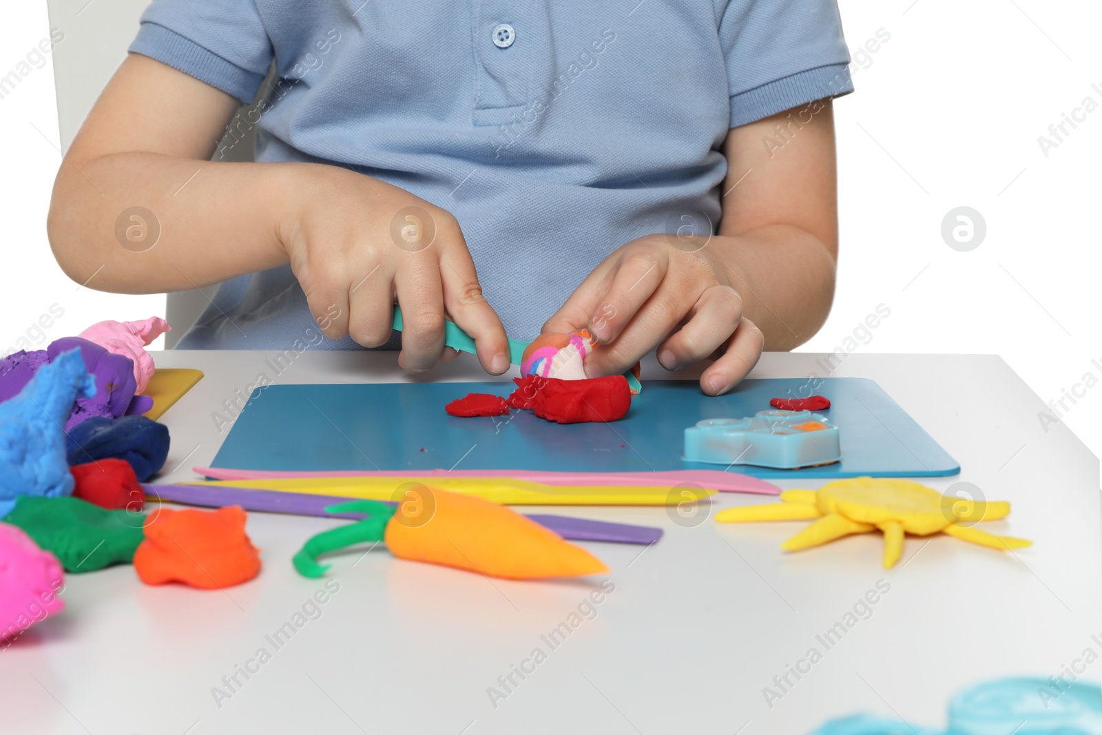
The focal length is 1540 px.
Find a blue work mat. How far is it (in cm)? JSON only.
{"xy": [550, 444], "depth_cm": 60.6}
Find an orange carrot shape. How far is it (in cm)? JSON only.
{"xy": [454, 536], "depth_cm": 47.9}
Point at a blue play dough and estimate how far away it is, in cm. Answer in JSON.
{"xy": [120, 443], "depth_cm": 54.0}
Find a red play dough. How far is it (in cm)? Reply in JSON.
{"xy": [198, 549], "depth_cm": 47.1}
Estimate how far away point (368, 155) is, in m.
0.824
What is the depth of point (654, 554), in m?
0.492
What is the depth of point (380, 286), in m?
0.692
